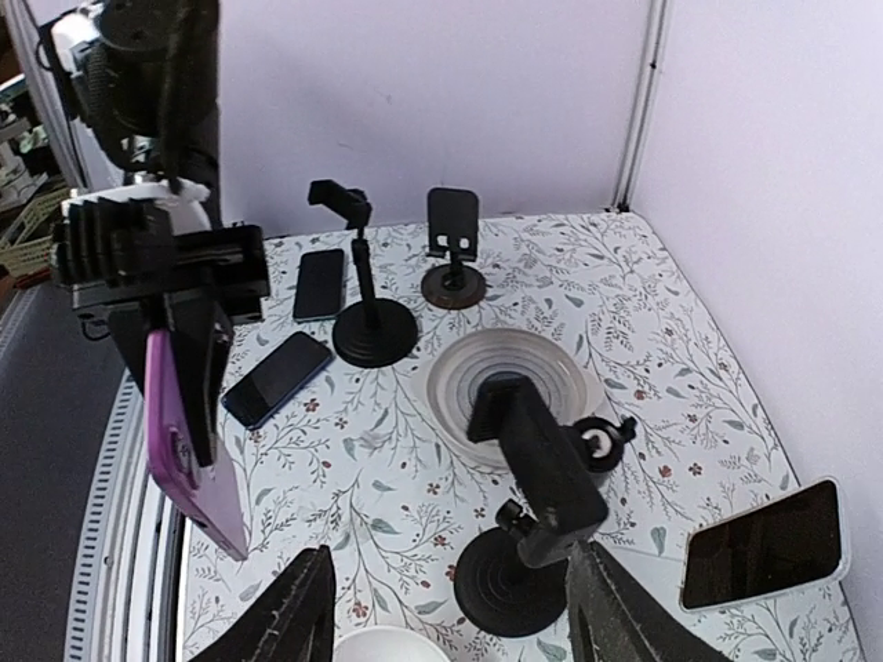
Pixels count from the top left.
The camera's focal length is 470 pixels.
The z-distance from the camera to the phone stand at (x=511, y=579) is 15.1 inches.
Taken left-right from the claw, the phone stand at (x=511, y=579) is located 2.4 inches right.
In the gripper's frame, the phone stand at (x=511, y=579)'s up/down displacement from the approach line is 11.1 inches down.
